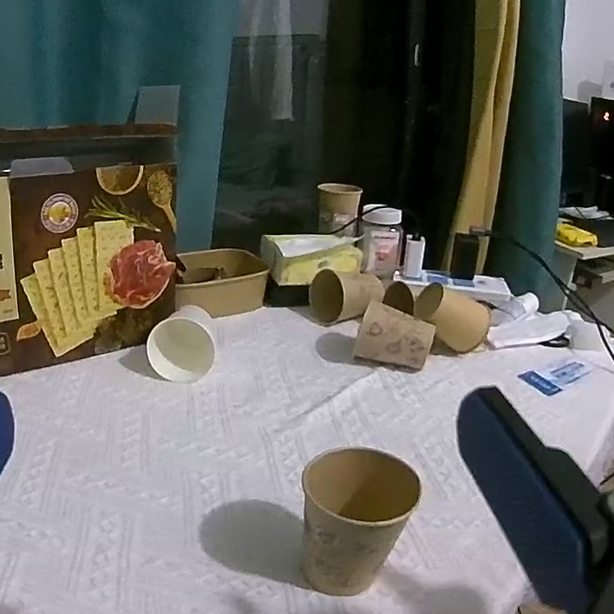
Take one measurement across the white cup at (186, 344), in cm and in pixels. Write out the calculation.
Real size ≈ 7.6 cm
Edge pixels: (145, 347), (216, 342)
Size in the image = √((216 - 145)² + (347 - 342)²) = 71 px
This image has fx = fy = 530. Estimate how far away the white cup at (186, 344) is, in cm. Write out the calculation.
Distance = focal length × real size / size in the image = 530 × 7.6 / 71 = 56.7 cm
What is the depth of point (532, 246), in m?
1.157
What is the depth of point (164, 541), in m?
0.331
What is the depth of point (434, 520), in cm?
35.0
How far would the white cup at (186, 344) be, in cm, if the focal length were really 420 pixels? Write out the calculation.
Distance = focal length × real size / size in the image = 420 × 7.6 / 71 = 45.0 cm
